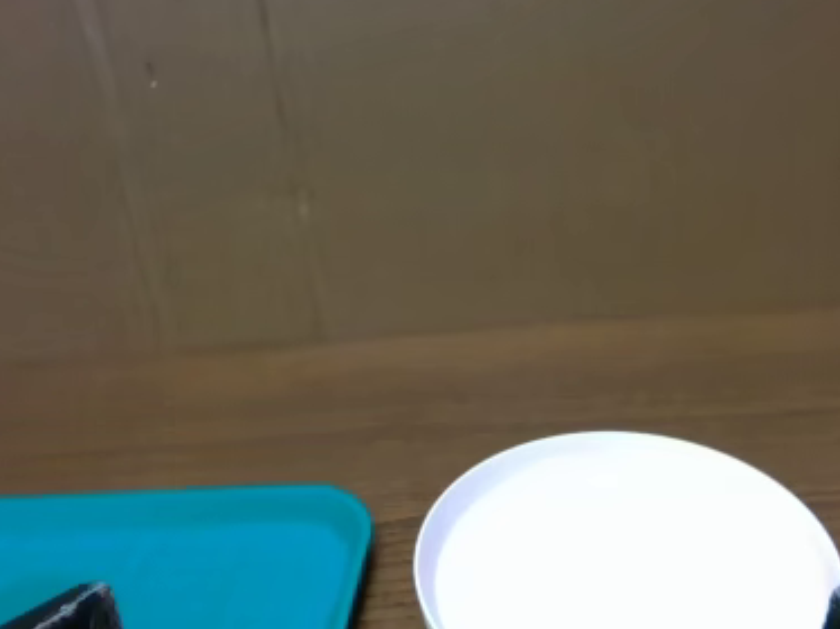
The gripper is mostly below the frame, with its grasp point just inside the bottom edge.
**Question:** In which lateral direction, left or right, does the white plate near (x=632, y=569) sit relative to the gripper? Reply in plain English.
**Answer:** With respect to the fingers, the white plate near (x=632, y=569) is located on the right.

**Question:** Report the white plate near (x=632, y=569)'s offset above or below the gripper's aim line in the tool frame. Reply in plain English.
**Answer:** The gripper's vertical error to the white plate near (x=632, y=569), expressed in its own frame, is 6.6 in down.

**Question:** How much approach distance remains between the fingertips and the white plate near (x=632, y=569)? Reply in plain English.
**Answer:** The forward distance from the fingertips along the gripper's axis to the white plate near (x=632, y=569) is 8.1 in.

